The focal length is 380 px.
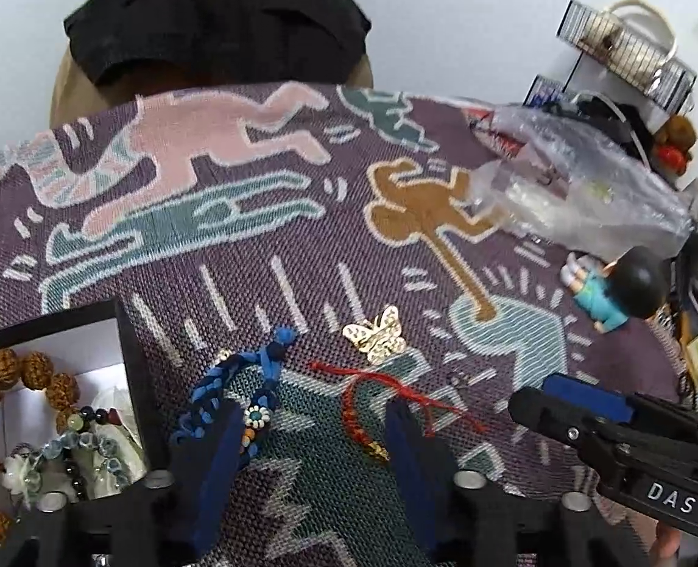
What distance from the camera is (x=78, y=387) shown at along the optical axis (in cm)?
15.9

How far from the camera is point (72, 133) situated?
10.24 inches

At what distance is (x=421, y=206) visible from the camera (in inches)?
13.00

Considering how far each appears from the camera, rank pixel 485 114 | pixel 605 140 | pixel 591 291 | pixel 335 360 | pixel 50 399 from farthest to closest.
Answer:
pixel 485 114 > pixel 605 140 > pixel 591 291 > pixel 335 360 > pixel 50 399

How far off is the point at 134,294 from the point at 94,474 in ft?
0.383

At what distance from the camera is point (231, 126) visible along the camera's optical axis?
33.5cm

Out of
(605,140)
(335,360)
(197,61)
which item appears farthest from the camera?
(197,61)

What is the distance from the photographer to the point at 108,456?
0.430 ft

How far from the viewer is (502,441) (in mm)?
207

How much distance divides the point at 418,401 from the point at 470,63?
980 mm

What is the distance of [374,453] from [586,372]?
0.200 metres

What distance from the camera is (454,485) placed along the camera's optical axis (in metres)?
0.071

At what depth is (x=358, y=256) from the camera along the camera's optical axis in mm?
273

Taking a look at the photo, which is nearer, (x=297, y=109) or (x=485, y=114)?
(x=297, y=109)

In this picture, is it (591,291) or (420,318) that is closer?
(420,318)

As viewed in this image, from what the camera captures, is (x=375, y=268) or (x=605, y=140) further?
(x=605, y=140)

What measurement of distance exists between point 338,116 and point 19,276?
346mm

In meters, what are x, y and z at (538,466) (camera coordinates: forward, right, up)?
(0.200, 0.127, -0.115)

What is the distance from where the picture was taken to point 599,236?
0.294 m

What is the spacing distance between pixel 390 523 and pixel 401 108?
44.2cm

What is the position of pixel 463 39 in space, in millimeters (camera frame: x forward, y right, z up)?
(842, 329, 671)

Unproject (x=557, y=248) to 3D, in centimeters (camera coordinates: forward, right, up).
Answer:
(35.5, 22.3, 4.1)

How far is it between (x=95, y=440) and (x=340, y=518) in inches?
4.88
